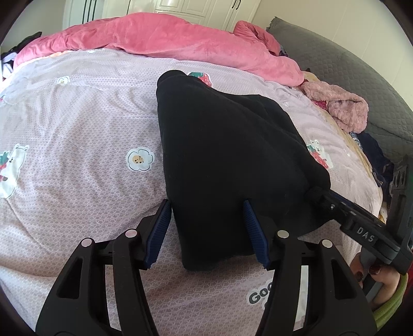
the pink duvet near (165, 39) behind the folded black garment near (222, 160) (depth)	20.7 centimeters
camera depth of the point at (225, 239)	10.7 centimeters
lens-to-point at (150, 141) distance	19.2 centimeters
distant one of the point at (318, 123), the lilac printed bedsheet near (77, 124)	the point at (318, 123)
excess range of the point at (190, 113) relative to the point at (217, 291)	5.0 centimeters
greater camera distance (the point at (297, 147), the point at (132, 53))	the point at (132, 53)
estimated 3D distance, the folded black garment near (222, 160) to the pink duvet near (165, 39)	42.8 centimeters
